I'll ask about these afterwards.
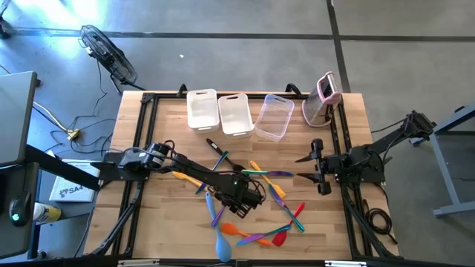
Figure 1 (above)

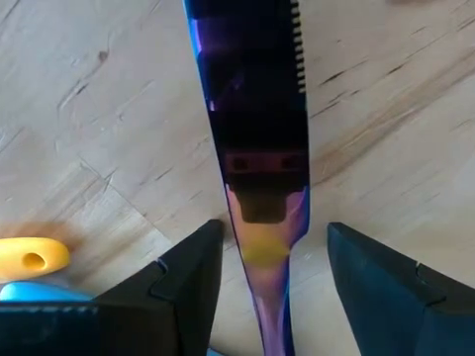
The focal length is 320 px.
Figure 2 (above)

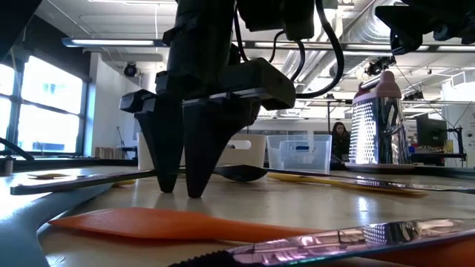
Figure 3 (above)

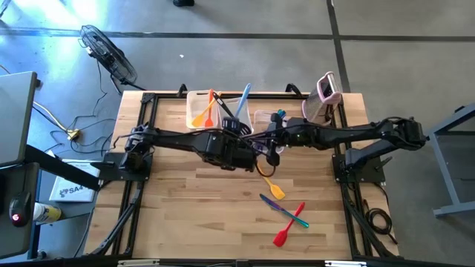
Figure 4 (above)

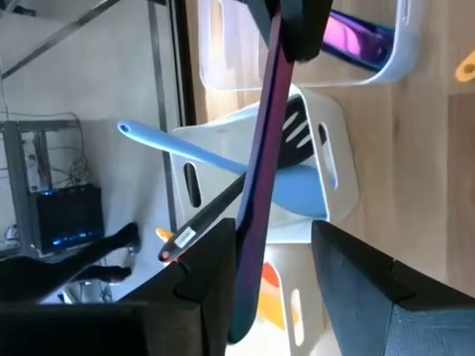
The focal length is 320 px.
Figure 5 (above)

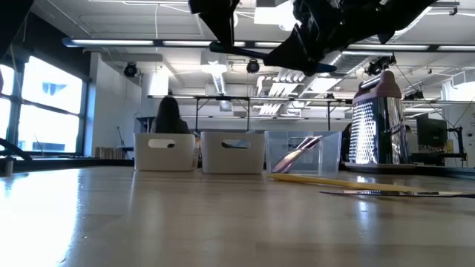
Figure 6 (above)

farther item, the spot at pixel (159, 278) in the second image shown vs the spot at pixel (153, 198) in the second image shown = spot at pixel (153, 198) in the second image shown
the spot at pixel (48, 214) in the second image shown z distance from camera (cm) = 9.7
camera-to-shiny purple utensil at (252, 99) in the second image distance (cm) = 6.8
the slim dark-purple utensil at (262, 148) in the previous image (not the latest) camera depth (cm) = 11.0
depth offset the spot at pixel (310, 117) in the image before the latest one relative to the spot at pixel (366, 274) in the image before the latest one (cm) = 21.6
